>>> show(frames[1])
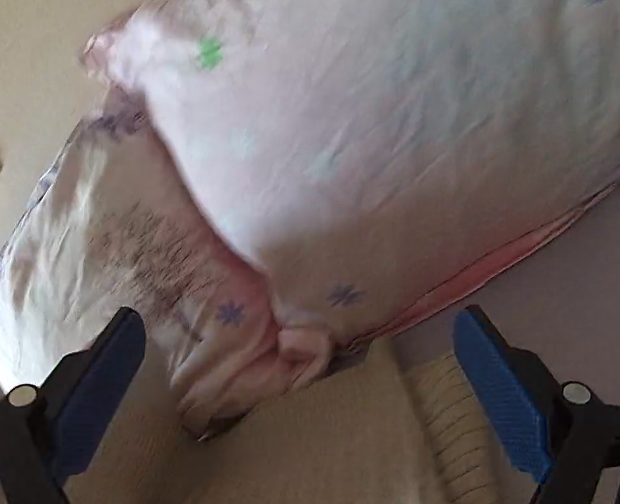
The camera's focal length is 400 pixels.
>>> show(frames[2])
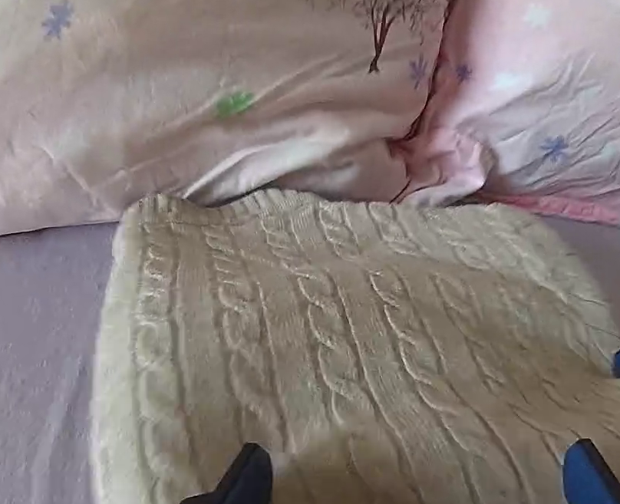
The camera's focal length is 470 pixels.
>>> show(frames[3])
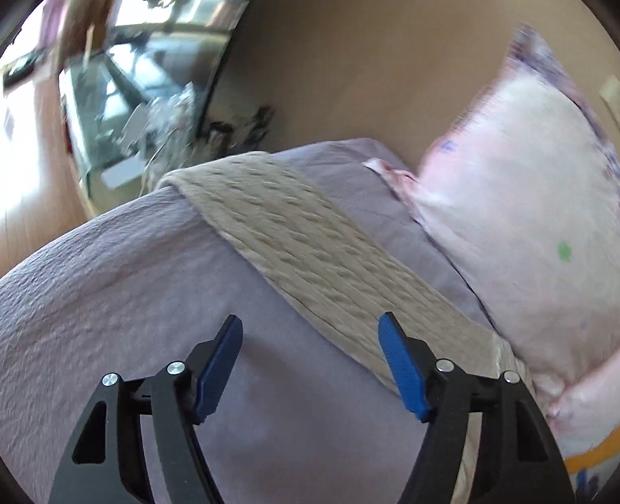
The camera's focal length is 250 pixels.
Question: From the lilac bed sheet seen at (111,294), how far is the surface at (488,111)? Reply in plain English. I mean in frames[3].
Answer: Straight-line distance, the lilac bed sheet seen at (111,294) to the surface at (488,111): 0.401 meters.

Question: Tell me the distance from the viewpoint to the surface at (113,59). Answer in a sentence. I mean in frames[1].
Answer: From the lens, the surface at (113,59) is about 0.351 meters away.

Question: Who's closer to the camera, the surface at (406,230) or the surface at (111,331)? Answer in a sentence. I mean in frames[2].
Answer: Of the surface at (406,230) and the surface at (111,331), the lower depth value goes to the surface at (111,331).

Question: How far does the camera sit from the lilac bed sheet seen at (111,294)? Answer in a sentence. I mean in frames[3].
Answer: The depth of the lilac bed sheet seen at (111,294) is 0.093 meters.

